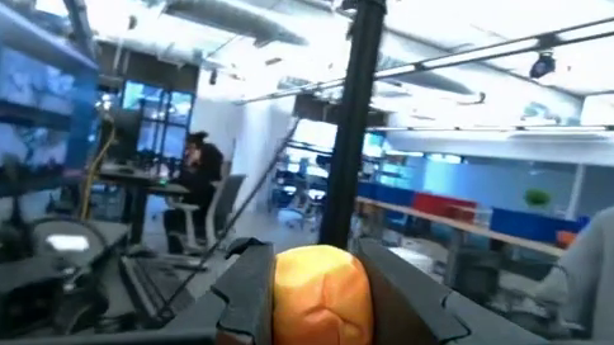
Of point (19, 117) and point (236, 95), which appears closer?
point (19, 117)

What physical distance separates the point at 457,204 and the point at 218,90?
3113 millimetres

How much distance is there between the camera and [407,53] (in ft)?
15.064

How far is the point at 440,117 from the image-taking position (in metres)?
5.370

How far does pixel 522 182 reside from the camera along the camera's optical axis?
206.72 inches

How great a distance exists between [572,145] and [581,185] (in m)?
0.514

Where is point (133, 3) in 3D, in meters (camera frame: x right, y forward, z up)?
(-1.761, 4.070, 1.719)

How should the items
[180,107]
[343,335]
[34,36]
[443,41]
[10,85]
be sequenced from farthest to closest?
[180,107]
[443,41]
[34,36]
[10,85]
[343,335]

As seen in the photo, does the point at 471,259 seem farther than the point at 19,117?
Yes

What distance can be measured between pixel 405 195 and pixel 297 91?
1.912 m

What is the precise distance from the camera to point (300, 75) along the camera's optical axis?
5.226 meters

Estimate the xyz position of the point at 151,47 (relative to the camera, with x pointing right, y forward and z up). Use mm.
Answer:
(-1930, 4984, 1547)

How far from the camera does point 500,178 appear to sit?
17.200ft

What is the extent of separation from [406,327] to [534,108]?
6.003 m

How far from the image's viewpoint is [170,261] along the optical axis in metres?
1.160

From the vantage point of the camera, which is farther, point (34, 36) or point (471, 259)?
point (471, 259)

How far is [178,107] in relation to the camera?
5.048 m

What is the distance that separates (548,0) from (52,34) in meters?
3.883

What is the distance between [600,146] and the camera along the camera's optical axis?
4977 millimetres

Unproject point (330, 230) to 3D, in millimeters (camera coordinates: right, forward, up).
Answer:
(29, 538, -75)

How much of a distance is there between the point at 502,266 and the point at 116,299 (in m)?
3.745

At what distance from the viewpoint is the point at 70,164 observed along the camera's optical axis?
1.218 meters

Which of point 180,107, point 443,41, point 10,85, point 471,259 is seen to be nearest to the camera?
point 10,85
